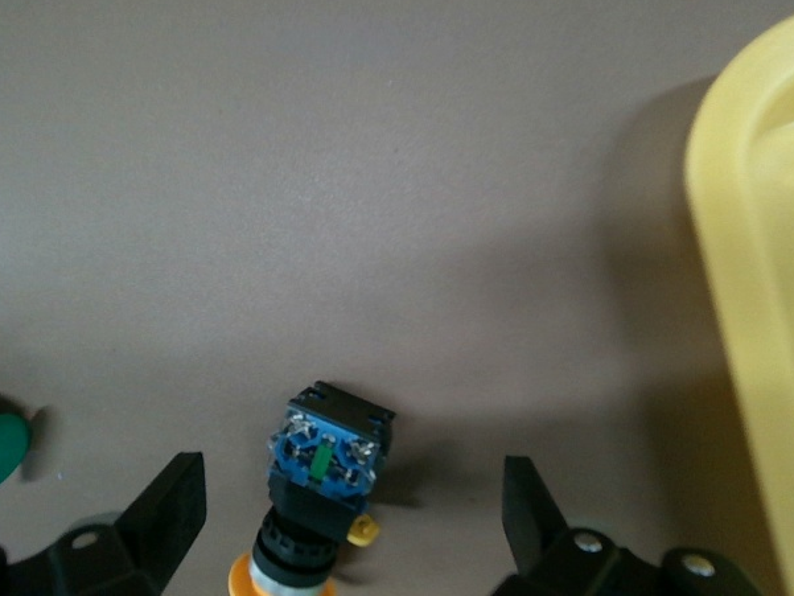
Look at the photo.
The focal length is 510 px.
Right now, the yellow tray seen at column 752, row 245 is 12.8 centimeters from the gripper tips.
